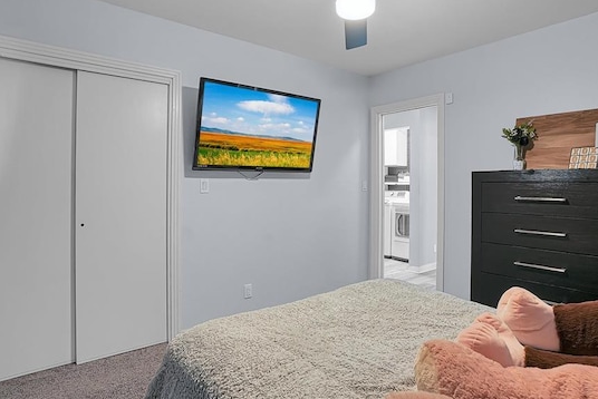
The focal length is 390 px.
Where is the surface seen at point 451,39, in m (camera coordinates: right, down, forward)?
(1.27, -1.34, 3.18)

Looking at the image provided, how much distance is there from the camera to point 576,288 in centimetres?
226

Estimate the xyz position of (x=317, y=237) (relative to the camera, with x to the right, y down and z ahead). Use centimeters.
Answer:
(19, 39, 392)

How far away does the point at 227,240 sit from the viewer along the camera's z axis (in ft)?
10.9

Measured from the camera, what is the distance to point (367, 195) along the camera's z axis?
4356mm

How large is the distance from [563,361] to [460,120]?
2.85 metres

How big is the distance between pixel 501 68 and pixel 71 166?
3.39 m

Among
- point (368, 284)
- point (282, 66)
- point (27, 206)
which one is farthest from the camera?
point (282, 66)

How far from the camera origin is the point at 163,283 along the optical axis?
119 inches

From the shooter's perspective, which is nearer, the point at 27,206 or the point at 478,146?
the point at 27,206

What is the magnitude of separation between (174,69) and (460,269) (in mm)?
2977

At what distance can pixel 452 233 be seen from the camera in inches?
139

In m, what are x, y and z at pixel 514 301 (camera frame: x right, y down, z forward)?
(0.66, 0.31, 1.15)

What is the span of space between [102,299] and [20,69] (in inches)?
62.3

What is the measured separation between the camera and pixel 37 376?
2.50 metres

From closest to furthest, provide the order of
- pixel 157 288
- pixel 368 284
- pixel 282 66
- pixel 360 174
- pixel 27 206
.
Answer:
pixel 368 284, pixel 27 206, pixel 157 288, pixel 282 66, pixel 360 174

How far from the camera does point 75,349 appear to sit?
8.75 feet

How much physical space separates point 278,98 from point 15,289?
93.4 inches

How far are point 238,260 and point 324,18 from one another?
6.79 ft

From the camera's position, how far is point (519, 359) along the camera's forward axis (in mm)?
957

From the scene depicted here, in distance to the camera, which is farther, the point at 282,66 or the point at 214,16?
the point at 282,66

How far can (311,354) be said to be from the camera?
3.85 feet

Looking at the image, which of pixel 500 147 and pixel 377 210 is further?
pixel 377 210
